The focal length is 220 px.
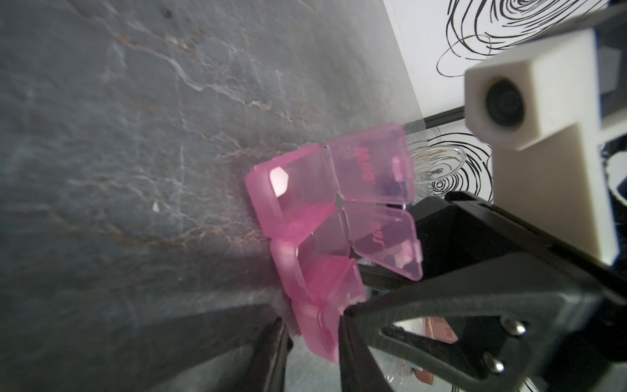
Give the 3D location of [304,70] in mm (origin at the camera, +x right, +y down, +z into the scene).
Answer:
(-4, -79, 144)

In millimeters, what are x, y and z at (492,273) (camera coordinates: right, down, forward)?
(72, 28, 87)

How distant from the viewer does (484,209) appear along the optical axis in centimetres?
12.6

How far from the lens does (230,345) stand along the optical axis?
0.08m

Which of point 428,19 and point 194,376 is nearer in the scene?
point 194,376

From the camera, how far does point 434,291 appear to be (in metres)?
0.09

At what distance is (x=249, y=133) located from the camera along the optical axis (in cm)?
9.8

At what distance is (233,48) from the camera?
0.316 feet

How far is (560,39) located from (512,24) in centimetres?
62.7

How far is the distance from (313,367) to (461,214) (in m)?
0.12

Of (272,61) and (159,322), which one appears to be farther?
(272,61)

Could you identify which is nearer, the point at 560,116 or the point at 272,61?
the point at 560,116

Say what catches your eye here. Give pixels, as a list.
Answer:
- white pill [278,179]

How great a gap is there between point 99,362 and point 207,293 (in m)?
0.03

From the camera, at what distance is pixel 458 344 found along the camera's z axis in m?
0.11

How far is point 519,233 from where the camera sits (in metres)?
0.10

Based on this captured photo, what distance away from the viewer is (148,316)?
0.06m

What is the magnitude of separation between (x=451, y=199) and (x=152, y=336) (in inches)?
6.85
